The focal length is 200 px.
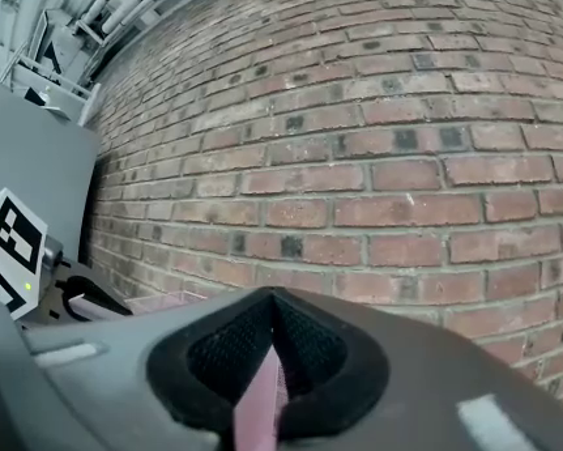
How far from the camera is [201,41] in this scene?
510 mm

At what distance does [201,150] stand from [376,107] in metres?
0.397

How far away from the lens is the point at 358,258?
298 mm

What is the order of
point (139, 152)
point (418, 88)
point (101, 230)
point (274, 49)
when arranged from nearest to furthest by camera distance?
point (418, 88)
point (274, 49)
point (139, 152)
point (101, 230)

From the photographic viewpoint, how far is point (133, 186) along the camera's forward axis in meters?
0.534

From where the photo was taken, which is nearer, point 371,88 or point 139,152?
point 371,88

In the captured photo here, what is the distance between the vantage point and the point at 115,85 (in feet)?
2.643

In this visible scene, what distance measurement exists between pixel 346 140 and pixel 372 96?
10.7 cm

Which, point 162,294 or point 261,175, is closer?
point 261,175

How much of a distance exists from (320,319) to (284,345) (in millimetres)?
36

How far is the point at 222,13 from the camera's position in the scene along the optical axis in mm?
497

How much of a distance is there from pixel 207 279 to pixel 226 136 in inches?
12.46

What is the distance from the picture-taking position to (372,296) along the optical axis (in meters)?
0.286

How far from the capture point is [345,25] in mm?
320

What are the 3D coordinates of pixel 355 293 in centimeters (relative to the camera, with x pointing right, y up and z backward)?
(11.4, -10.6, -29.6)

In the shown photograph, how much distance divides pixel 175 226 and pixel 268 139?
11.80 inches

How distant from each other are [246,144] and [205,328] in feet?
1.271

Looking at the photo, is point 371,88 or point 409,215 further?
point 371,88

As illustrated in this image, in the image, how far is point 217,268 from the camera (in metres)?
0.387

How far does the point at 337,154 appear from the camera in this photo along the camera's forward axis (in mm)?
319

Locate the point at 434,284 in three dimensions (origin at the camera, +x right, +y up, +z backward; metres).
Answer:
(0.225, -0.094, -0.255)

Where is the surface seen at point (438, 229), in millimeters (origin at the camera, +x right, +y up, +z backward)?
(235, -14, -257)

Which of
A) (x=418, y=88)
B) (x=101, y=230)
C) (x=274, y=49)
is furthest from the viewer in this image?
(x=101, y=230)
